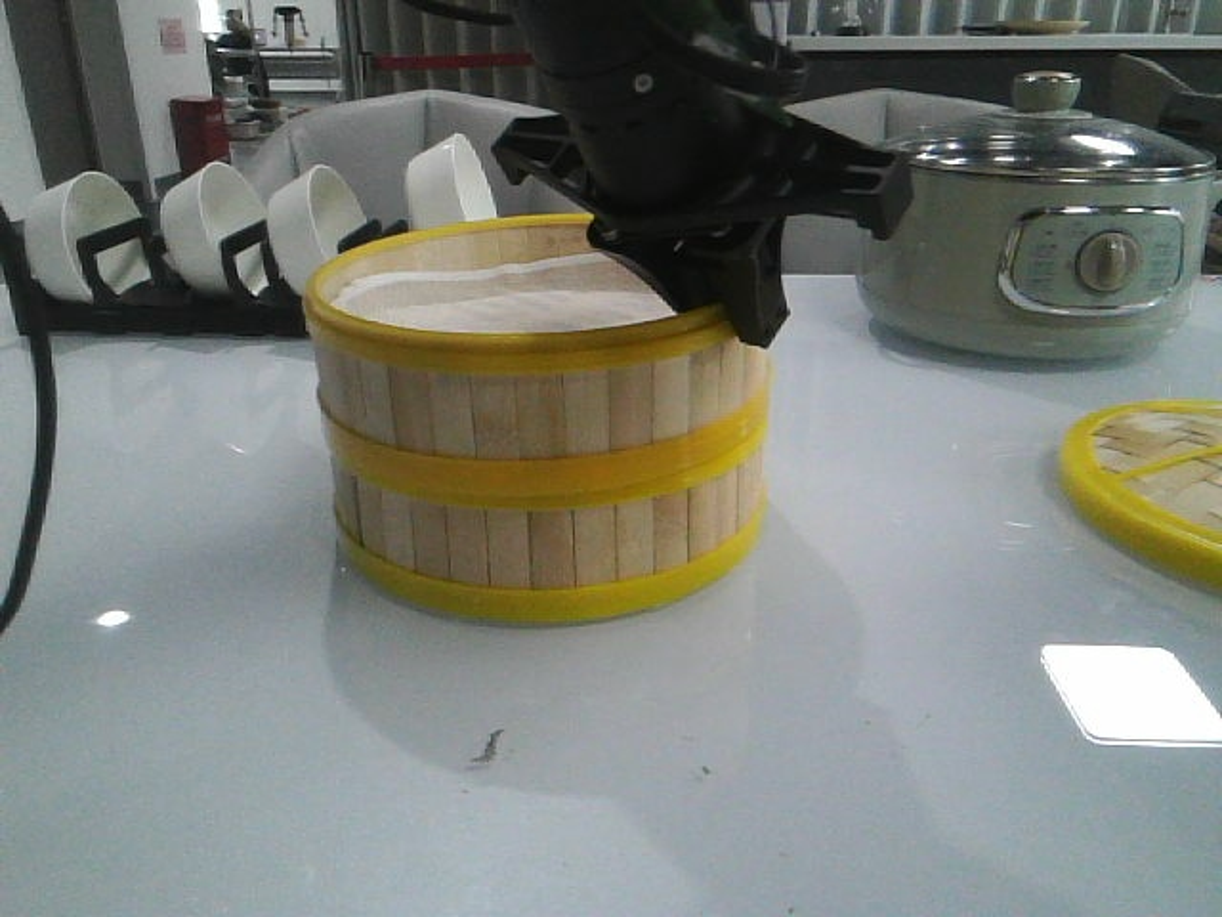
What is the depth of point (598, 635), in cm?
40.0
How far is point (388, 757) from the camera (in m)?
0.33
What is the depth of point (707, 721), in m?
0.35
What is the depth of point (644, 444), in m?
0.38
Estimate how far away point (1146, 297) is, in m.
0.64
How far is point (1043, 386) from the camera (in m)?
0.67
